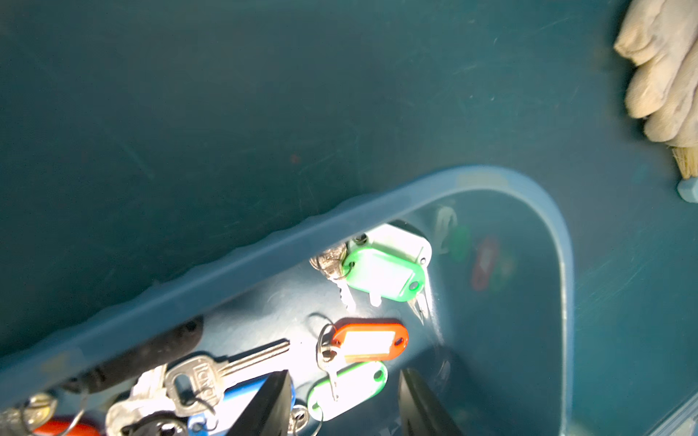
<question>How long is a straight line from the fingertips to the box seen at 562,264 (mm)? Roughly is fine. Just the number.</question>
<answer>82</answer>
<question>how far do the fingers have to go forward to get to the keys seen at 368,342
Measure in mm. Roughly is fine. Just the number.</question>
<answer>34</answer>
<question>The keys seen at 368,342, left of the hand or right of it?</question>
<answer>right</answer>
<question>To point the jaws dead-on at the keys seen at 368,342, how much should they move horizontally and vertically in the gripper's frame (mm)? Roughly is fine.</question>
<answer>13 to the right, 28 down</answer>
